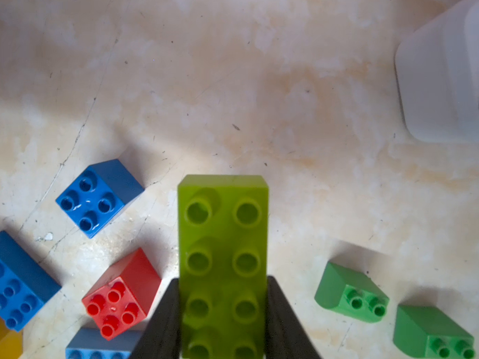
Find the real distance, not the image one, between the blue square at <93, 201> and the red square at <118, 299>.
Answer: Straight line: 60 mm.
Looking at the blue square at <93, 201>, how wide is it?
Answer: Just about 31 mm.
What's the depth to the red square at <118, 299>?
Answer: 146 mm, roughly.
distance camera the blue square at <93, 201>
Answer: The camera is 143 mm from the blue square at <93, 201>.
